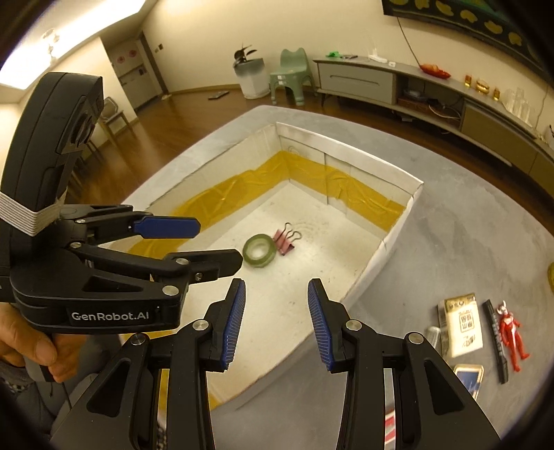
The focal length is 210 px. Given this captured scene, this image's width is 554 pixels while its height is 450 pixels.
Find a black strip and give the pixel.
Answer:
(497, 343)

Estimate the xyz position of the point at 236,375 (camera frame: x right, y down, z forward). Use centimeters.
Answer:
(-4.5, 17.3, 20.8)

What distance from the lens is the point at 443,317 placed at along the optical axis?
177 mm

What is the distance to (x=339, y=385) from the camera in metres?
0.180

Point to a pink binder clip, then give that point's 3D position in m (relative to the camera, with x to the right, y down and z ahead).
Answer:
(285,242), at (0.015, 0.019, 0.293)

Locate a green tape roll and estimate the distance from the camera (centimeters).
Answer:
[260,254], 29.4 centimeters

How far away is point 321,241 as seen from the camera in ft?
0.971

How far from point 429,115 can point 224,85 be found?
9.410ft

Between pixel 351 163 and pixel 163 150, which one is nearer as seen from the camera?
pixel 351 163

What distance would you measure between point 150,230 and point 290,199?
9.70 inches

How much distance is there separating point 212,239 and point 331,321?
10.99 inches

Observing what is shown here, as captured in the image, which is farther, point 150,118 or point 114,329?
point 150,118

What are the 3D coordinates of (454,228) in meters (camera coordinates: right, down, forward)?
(0.287, 0.000, 0.251)

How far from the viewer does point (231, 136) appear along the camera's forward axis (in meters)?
0.561

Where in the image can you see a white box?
(364, 163)

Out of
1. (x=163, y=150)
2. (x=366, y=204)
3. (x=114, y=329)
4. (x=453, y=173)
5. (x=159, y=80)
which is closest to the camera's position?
(x=114, y=329)

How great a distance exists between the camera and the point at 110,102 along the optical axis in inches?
100.81

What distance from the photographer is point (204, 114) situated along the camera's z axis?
6.967 ft

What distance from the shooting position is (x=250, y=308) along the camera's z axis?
0.258 metres

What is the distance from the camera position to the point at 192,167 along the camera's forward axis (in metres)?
0.507

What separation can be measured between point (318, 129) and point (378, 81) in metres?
1.086

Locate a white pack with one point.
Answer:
(462, 325)
